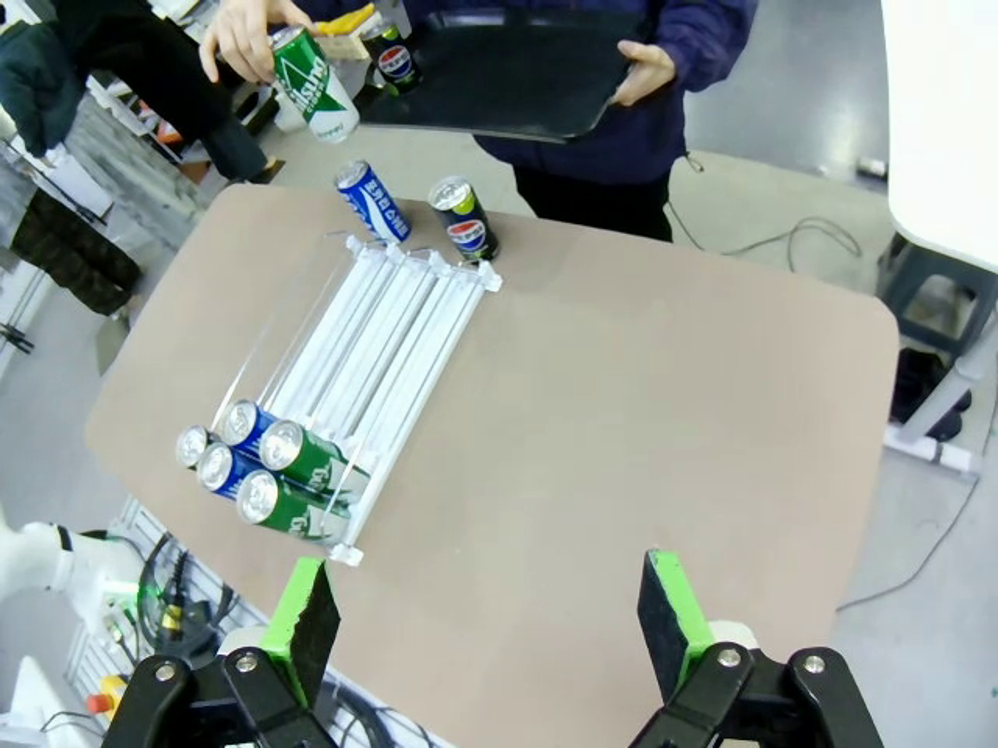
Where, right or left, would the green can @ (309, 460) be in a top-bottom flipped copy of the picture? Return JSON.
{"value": "left"}
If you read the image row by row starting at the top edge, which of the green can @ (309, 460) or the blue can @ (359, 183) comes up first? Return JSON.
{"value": "the blue can"}
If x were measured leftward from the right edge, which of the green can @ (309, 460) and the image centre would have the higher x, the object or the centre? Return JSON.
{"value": "the object"}
